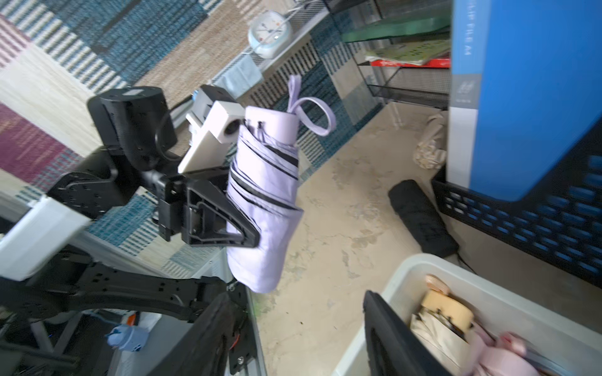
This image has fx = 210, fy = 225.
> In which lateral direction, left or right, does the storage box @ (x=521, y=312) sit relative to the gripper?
right
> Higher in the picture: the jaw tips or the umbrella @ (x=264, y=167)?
The umbrella @ (x=264, y=167).
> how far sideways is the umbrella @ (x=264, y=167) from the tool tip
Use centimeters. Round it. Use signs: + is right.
-3
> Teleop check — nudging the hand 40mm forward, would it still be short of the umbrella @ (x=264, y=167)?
Yes.
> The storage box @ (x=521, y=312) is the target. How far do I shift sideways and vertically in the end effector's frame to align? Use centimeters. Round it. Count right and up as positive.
[20, -9]
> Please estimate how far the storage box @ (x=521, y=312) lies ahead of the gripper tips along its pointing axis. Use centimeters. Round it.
6
